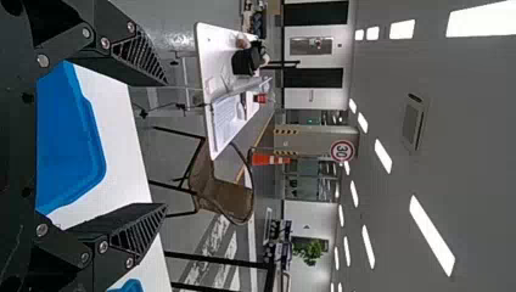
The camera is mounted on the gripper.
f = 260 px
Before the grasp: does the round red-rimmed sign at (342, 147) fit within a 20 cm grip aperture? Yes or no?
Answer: no
